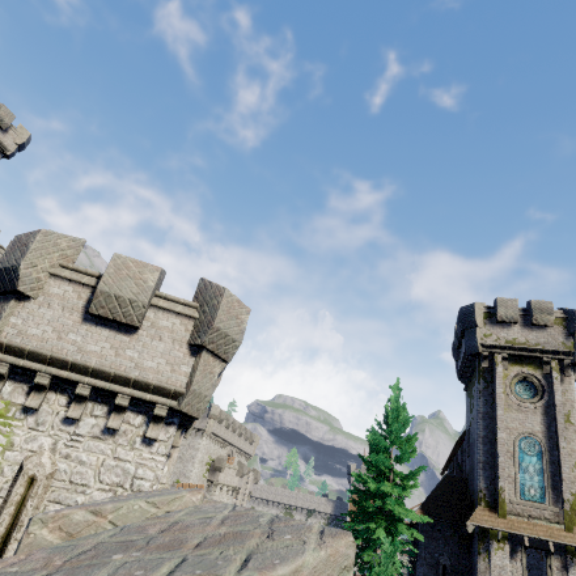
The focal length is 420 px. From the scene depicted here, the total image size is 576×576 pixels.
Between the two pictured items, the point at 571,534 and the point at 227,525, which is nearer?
the point at 227,525

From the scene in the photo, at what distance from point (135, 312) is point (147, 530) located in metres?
9.59

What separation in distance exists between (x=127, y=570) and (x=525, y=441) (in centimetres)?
2989

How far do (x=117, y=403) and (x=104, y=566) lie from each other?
32.0ft

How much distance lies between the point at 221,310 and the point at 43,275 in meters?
4.83

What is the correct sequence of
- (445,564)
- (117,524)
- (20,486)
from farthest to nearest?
(445,564), (20,486), (117,524)

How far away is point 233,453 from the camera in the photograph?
67.6m

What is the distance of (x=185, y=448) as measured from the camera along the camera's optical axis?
191ft

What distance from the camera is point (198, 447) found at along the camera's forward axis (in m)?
57.9

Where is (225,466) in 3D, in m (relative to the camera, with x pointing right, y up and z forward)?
(-8.94, -25.88, 60.19)

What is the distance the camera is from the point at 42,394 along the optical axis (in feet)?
34.6

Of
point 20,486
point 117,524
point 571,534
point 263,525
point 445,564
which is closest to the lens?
point 263,525

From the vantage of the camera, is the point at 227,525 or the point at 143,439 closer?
the point at 227,525

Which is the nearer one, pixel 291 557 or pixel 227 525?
pixel 291 557

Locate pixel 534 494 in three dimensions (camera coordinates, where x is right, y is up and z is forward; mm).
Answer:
(14512, -12175, 24428)

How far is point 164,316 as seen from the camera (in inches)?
468

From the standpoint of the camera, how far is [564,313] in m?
28.8

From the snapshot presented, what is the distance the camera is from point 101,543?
2.19 meters

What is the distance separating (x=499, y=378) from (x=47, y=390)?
26.5 metres

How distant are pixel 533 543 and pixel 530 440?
5694 millimetres

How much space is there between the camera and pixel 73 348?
1087 centimetres

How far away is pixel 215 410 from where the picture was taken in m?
59.5

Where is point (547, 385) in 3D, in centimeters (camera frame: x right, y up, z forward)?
(1698, -643, 2720)
